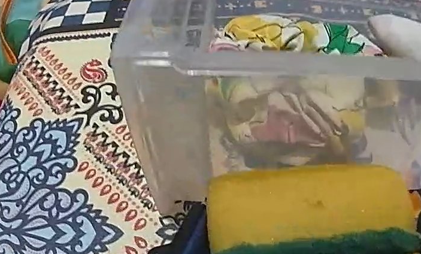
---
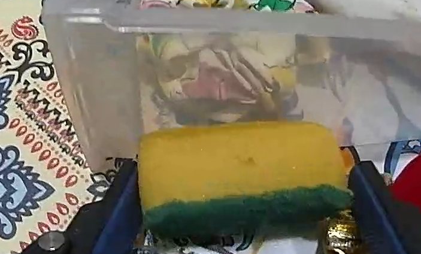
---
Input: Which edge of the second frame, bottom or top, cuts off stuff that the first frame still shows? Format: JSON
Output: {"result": "top"}
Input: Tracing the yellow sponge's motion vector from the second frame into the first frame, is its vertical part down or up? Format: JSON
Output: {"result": "down"}
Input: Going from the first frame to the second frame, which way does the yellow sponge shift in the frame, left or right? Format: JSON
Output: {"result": "left"}
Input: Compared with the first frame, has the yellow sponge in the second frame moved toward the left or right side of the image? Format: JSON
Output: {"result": "left"}
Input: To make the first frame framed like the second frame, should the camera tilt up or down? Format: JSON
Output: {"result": "down"}
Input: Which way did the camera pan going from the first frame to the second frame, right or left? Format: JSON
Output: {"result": "right"}
